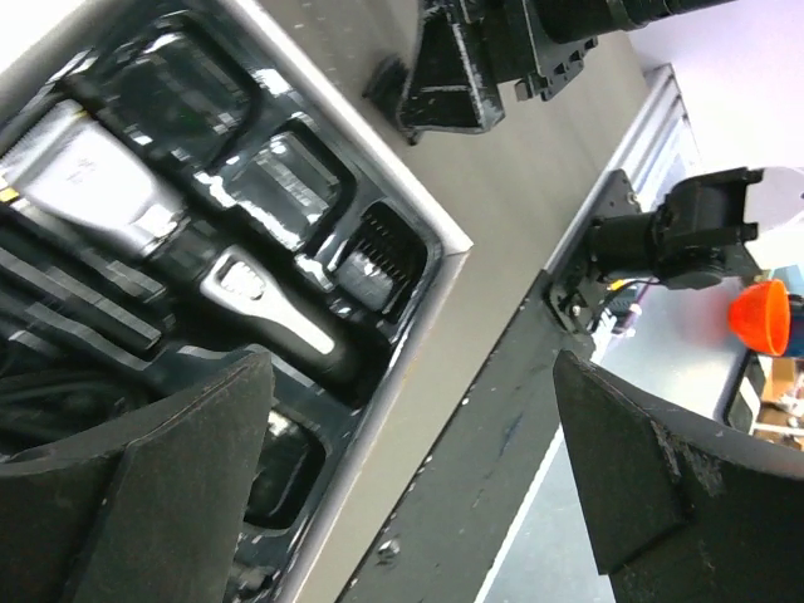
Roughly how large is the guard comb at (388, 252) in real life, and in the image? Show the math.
Actual size ≈ 5.1 cm
Edge pixels: (361, 300), (406, 223)
Size in the image = √((406 − 361)² + (300 − 223)²) = 89 px
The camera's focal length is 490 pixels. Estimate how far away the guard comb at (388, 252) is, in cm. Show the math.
Distance from the camera = focal length × actual size ÷ size in the image = 490 × 5.1 ÷ 89 = 28.1 cm
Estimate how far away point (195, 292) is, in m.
0.21
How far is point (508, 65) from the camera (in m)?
0.25
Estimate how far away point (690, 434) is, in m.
0.08
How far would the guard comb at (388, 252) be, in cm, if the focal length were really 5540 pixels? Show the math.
Distance from the camera = focal length × actual size ÷ size in the image = 5540 × 5.1 ÷ 89 = 317.5 cm
